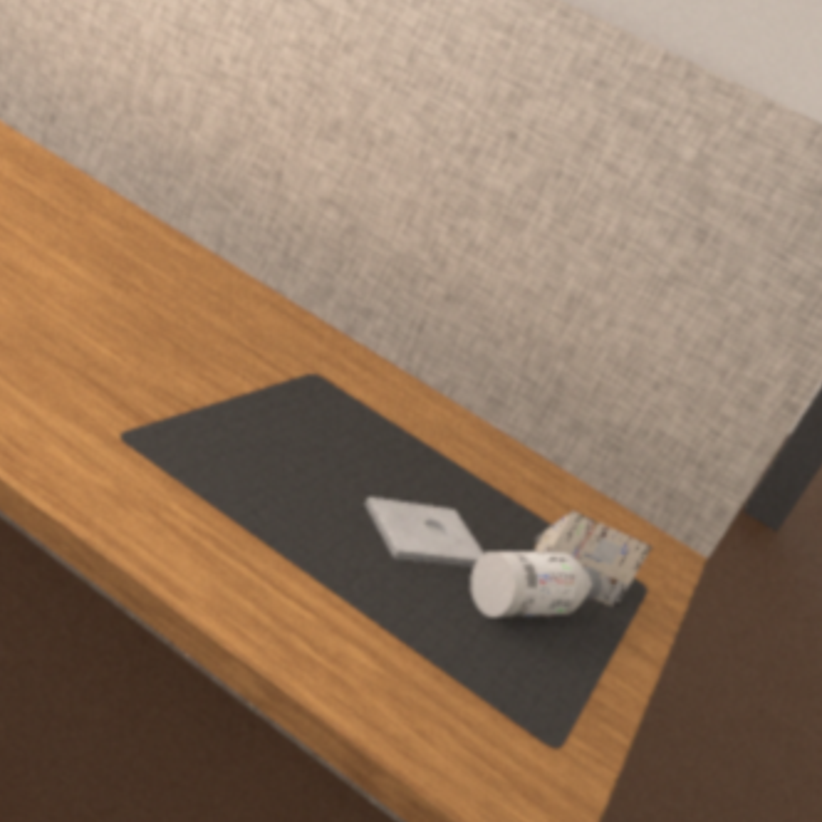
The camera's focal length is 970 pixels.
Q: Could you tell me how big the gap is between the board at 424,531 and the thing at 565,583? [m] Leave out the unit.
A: 0.031
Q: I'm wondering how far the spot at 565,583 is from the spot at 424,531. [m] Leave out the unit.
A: 0.144
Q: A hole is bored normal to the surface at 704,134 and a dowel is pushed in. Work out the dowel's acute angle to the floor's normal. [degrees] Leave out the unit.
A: 90
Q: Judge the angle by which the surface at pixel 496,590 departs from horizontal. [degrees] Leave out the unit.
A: 90
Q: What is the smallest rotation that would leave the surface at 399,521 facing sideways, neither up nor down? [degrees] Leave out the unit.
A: 89
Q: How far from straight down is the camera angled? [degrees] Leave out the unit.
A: 68
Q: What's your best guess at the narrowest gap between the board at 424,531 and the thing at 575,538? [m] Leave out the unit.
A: 0.067
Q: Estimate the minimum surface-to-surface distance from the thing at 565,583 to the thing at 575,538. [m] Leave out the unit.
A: 0.016
